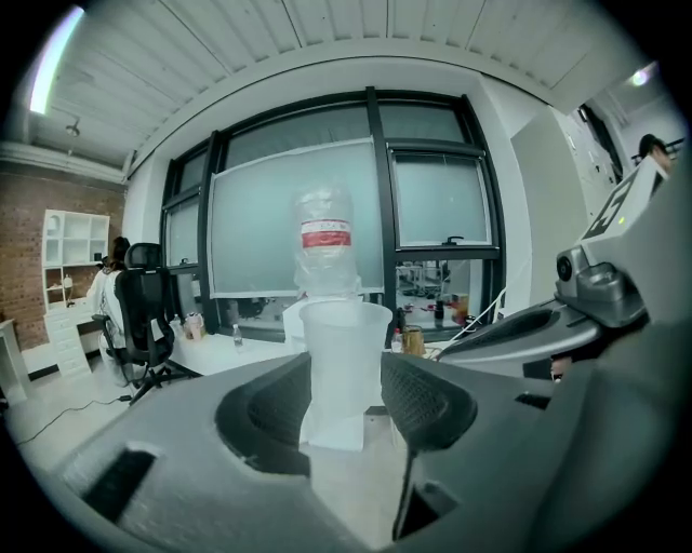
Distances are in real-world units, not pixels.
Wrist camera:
As the crow flies, the spot at pixel 248,204 to the spot at pixel 264,329 is one hundred fifteen centimetres.
Depth comparison of the spot at pixel 248,204 and the spot at pixel 338,211: the farther is the spot at pixel 248,204.
The z-distance from the camera to the spot at pixel 414,270 is one hundred thirty-six centimetres.
The spot at pixel 264,329 is more remote from the camera than the spot at pixel 325,191 by eighty-two centimetres.
The 3D distance between the spot at pixel 257,348 and the spot at pixel 338,211 comes to one hundred nineteen centimetres.
Measured from the camera, the spot at pixel 257,348 is one hundred thirteen centimetres away.
The spot at pixel 266,318 sits one hundred forty-seven centimetres from the camera.
